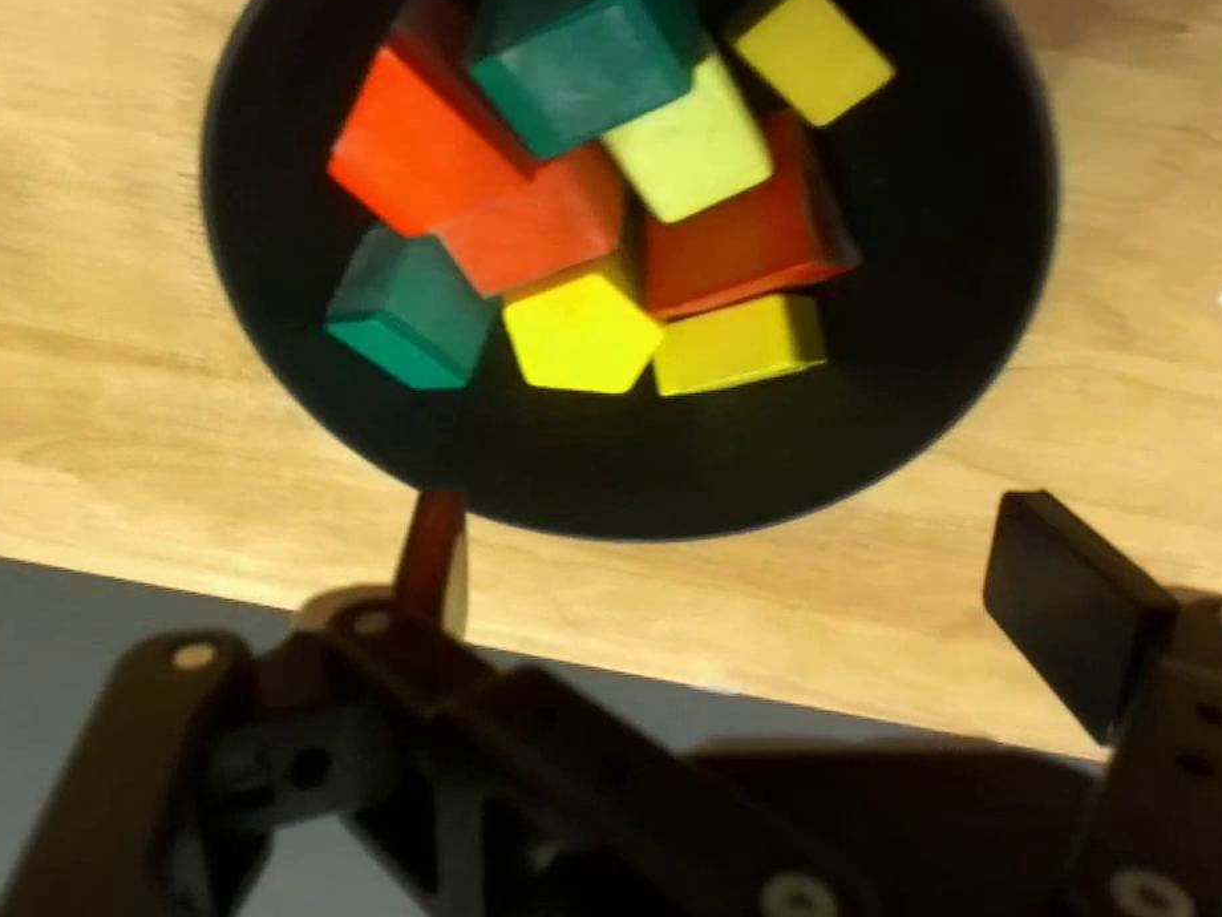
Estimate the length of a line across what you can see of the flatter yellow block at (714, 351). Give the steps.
True span ≈ 4.3 cm
Edge pixels: (654, 367), (818, 324)
Apparent span = √((818 − 654)² + (367 − 324)²) = 170 px
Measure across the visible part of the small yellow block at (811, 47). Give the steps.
True span ≈ 2.1 cm
Edge pixels: (771, 88), (845, 14)
Apparent span = √((845 − 771)² + (88 − 14)²) = 105 px
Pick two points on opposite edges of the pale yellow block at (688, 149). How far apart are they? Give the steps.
True span ≈ 2.9 cm
Edge pixels: (634, 187), (747, 110)
Apparent span = √((747 − 634)² + (187 − 110)²) = 137 px
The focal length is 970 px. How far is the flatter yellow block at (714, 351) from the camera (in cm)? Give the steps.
Depth = focal length × true span / apparent span = 970 × 4.3 / 170 = 24.5 cm
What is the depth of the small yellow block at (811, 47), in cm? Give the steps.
Depth = focal length × true span / apparent span = 970 × 2.1 / 105 = 19.4 cm
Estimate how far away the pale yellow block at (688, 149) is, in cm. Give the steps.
Depth = focal length × true span / apparent span = 970 × 2.9 / 137 = 20.5 cm
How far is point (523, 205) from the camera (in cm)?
21.9
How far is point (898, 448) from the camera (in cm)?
23.1
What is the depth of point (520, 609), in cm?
41.4
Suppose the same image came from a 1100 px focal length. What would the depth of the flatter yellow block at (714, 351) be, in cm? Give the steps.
Depth = focal length × true span / apparent span = 1100 × 4.3 / 170 = 27.8 cm
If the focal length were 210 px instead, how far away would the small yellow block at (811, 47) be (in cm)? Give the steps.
Depth = focal length × true span / apparent span = 210 × 2.1 / 105 = 4.2 cm
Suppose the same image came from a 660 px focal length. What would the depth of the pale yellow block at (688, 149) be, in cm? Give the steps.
Depth = focal length × true span / apparent span = 660 × 2.9 / 137 = 14.0 cm
